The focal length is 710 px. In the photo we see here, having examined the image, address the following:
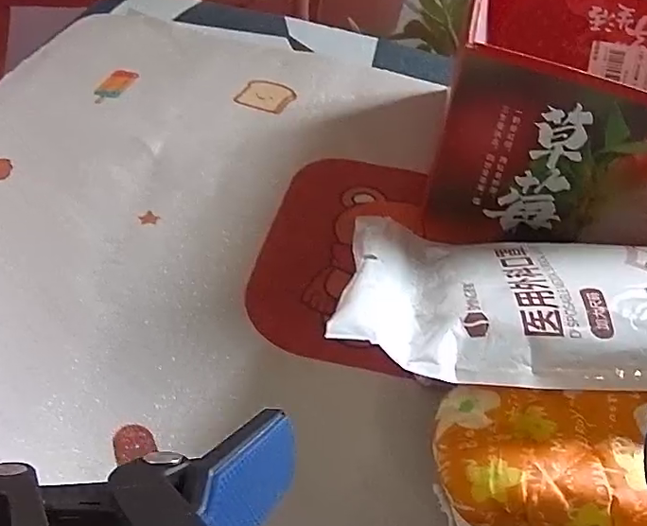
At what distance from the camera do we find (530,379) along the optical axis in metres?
0.244

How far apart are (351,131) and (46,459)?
32.2cm

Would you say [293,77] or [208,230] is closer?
[208,230]

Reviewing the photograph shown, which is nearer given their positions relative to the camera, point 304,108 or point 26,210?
point 26,210

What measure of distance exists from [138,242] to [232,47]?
0.875ft

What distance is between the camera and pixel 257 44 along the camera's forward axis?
59.7 cm

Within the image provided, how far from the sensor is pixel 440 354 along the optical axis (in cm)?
24.6

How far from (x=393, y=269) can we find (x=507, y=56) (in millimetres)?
126

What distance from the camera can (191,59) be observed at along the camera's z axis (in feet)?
1.834

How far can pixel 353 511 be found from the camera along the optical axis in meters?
0.280

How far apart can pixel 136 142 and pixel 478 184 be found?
0.229 metres

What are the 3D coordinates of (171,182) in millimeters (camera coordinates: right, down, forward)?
(-95, -49, 432)

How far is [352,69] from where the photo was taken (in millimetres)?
583

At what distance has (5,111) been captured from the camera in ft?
1.536

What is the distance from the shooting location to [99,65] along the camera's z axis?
0.532m

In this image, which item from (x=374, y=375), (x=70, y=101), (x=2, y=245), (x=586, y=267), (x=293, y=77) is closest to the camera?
(x=586, y=267)

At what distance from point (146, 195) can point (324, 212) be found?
0.110 meters

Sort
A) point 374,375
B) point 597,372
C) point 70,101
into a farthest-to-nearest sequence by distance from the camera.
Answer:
point 70,101 → point 374,375 → point 597,372

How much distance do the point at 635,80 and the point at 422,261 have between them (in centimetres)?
31.3

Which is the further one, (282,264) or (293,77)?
(293,77)

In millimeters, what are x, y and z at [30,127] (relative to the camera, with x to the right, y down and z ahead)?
(-207, -91, 458)

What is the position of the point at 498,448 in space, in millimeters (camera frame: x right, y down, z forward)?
(61, 67, 244)

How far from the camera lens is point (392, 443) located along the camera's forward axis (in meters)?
0.309
